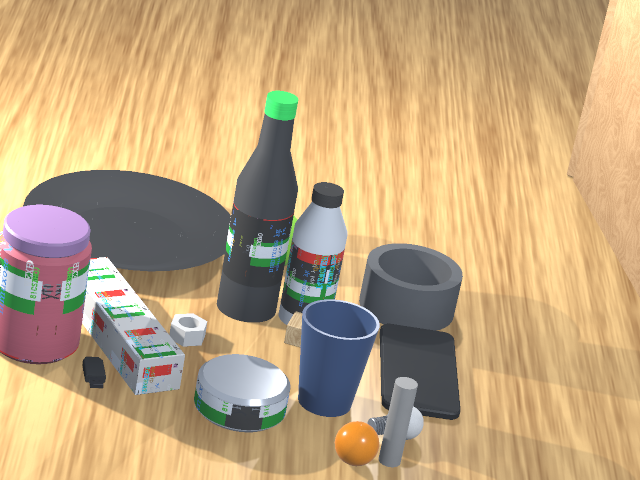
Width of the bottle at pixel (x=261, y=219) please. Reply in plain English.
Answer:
Something like 0.06 m.
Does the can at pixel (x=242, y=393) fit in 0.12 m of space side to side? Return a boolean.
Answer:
true
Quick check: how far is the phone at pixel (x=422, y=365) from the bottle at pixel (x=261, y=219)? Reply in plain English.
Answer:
Straight line: 0.21 m.
